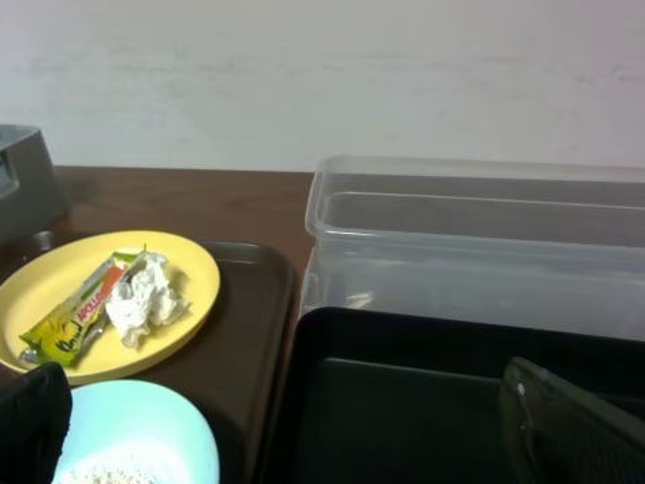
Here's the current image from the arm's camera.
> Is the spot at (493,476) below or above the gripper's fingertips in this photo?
The spot at (493,476) appears below the gripper's fingertips in the photo.
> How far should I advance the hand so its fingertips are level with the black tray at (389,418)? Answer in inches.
Roughly 5.3 in.
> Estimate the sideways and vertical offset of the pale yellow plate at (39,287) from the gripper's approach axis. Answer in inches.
To line the gripper up with the pale yellow plate at (39,287) in its own frame, it should move 8.4 in left and 5.0 in down.
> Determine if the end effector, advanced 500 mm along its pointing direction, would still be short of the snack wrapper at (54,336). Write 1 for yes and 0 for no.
0
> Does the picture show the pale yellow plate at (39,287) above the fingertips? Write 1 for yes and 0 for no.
1.
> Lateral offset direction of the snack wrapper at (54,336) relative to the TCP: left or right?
That's left.
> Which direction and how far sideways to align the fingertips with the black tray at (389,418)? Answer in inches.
2.8 in right to line up with the black tray at (389,418).
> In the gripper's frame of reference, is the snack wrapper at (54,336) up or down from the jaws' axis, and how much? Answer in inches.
The TCP, moving up or down in the gripper's frame to center on the snack wrapper at (54,336), needs to go 5.0 in down.
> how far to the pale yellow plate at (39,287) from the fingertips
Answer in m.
The fingertips are 0.361 m from the pale yellow plate at (39,287).
